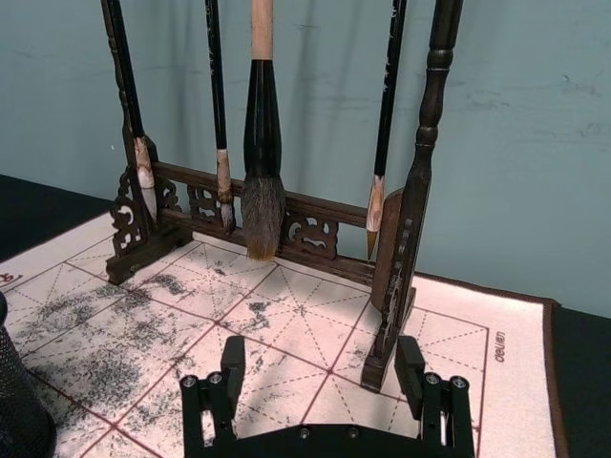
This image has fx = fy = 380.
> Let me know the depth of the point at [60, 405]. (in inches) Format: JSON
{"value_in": 9.4}
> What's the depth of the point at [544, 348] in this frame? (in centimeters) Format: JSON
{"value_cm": 28.5}
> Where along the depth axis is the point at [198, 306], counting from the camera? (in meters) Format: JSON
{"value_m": 0.325}
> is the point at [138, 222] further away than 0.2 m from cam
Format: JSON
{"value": true}
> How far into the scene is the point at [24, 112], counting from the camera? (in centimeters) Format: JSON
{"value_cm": 52.8}
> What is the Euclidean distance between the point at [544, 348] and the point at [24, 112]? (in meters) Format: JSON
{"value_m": 0.679}
